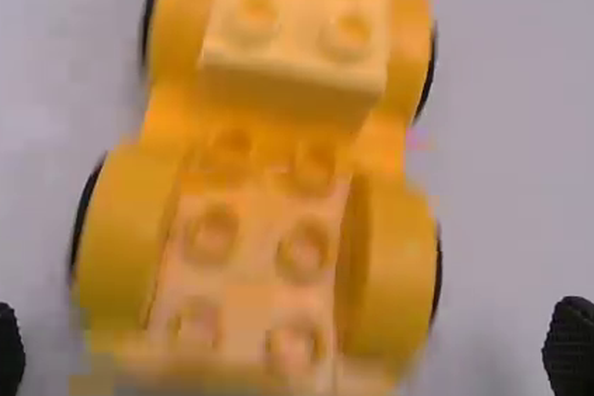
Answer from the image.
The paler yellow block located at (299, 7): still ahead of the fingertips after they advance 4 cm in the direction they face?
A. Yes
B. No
B
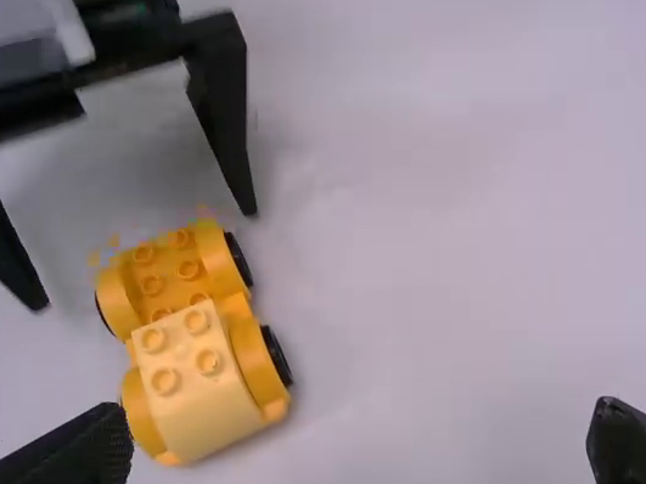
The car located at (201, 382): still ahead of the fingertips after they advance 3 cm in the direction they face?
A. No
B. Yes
B
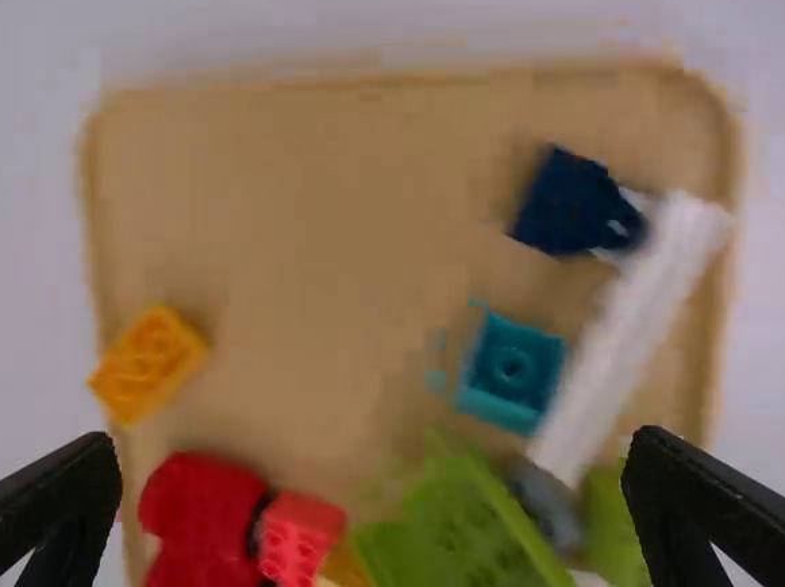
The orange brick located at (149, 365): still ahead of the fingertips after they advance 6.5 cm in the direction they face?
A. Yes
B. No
A
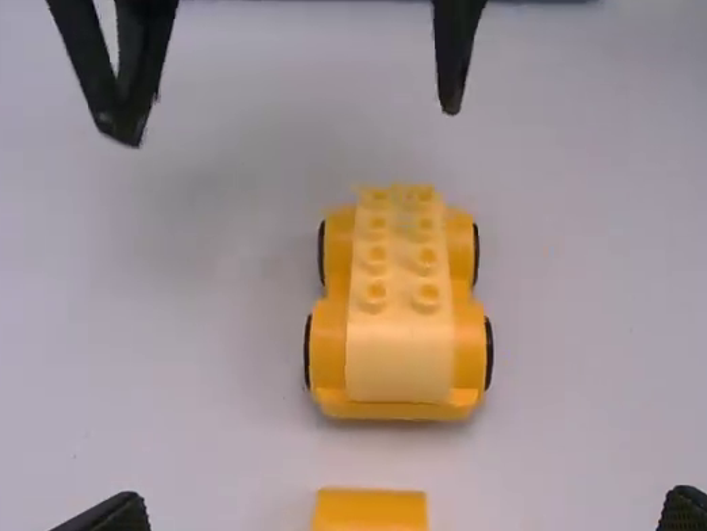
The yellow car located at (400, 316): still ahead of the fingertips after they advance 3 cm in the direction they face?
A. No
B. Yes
B
